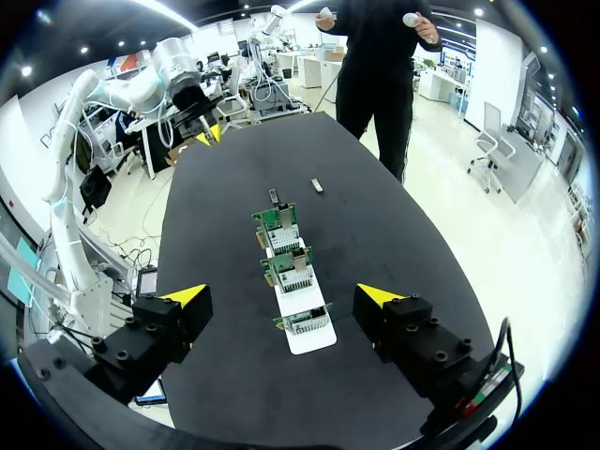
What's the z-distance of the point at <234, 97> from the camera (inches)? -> 77.9 inches
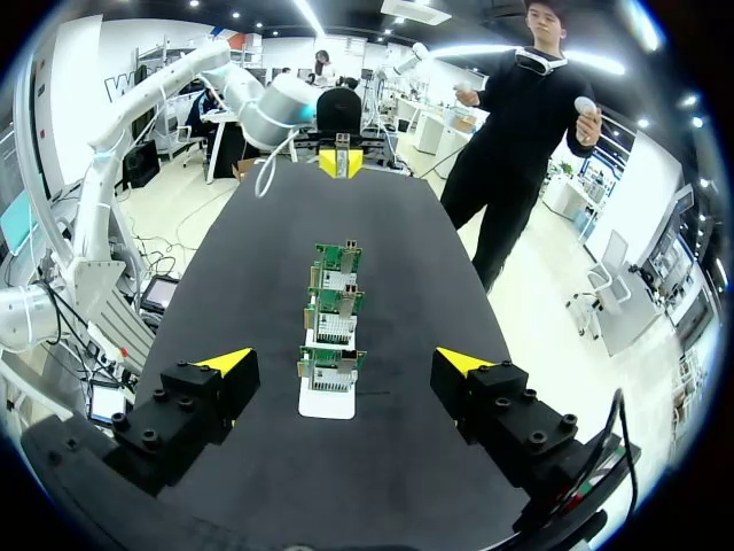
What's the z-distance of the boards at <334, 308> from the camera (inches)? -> 11.5 inches
